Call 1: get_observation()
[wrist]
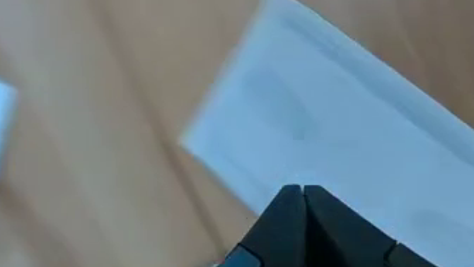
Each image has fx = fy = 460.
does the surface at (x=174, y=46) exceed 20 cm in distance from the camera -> no
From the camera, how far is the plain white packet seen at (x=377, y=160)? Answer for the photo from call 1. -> 11.5 cm
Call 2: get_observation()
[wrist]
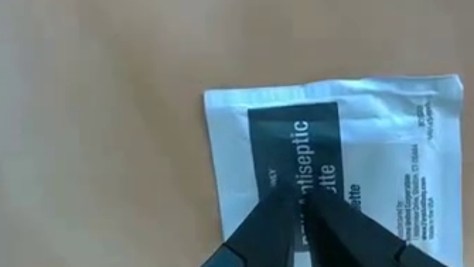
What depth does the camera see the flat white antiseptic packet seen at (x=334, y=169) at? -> 9.3 cm
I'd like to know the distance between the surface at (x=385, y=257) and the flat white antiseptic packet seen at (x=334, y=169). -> 2.7 cm
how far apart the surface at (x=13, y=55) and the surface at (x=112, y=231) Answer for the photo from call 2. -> 4.0 cm
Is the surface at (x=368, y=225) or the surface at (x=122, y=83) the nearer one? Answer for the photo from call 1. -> the surface at (x=368, y=225)
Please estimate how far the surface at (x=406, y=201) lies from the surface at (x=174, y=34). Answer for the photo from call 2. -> 5.7 cm
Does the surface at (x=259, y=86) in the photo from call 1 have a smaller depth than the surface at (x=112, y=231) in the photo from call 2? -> no
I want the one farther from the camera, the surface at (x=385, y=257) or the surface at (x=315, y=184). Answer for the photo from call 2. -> the surface at (x=315, y=184)
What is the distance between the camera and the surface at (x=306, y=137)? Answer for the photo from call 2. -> 9.1 cm
